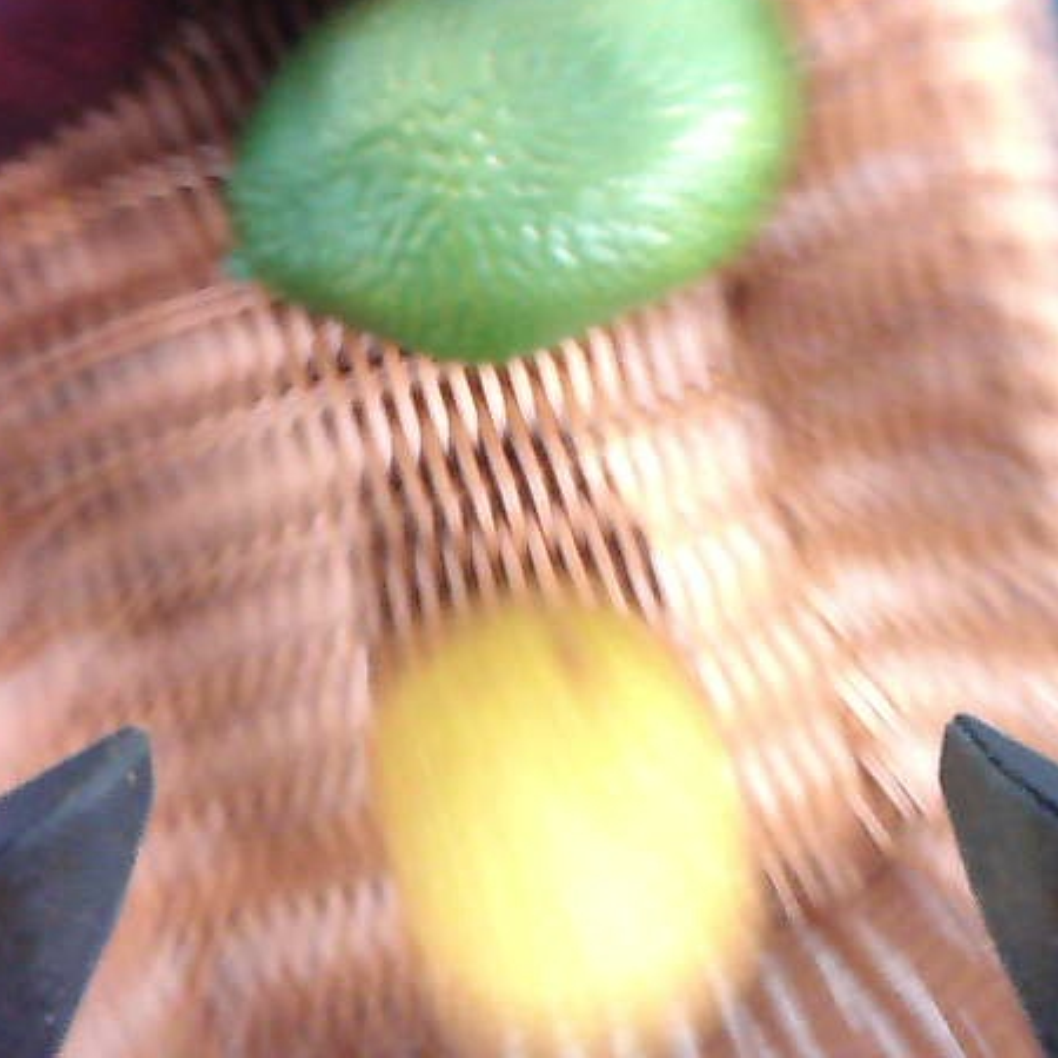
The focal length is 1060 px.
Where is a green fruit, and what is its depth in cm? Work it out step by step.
Location: (513, 142)
Edges: (234, 252), (782, 33)
Size in the image = sqrt((782 - 234)**2 + (252 - 33)**2) = 590 px
Real size ~ 8.6 cm
Depth = focal length * real size / size in the image = 1060 * 8.6 / 590 = 15.5 cm
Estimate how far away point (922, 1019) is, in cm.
17.6
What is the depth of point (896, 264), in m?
0.156
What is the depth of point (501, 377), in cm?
19.6
